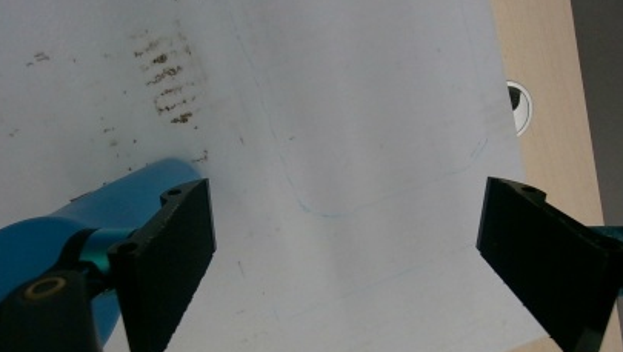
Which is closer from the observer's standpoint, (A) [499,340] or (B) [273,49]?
(B) [273,49]

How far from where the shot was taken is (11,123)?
239 mm

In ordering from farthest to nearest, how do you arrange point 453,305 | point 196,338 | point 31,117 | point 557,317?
point 453,305
point 196,338
point 31,117
point 557,317

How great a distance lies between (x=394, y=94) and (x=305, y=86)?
2.90 inches

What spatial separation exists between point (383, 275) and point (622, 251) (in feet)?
0.820

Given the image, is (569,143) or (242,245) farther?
(569,143)

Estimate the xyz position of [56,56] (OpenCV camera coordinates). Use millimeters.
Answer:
(-183, -86, 236)

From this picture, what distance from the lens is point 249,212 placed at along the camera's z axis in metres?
0.273

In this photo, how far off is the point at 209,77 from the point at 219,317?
198 mm

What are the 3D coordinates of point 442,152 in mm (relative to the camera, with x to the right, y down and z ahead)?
(112, -20, 287)

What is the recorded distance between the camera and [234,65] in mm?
253

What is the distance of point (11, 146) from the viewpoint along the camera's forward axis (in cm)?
24.2

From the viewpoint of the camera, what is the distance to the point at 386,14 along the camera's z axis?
26.2 cm

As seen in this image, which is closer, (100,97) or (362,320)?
(100,97)

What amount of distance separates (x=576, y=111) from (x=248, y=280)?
1.132ft

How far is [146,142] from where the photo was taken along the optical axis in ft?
0.832

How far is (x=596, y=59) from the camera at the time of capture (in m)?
0.313

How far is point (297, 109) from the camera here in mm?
265

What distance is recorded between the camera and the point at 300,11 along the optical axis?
253mm

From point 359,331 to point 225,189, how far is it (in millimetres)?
177

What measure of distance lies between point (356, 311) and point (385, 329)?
1.39 inches

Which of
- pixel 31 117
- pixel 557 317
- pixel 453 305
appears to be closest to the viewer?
pixel 557 317

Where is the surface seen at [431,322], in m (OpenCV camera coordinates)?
(0.113, 0.138, 0.314)
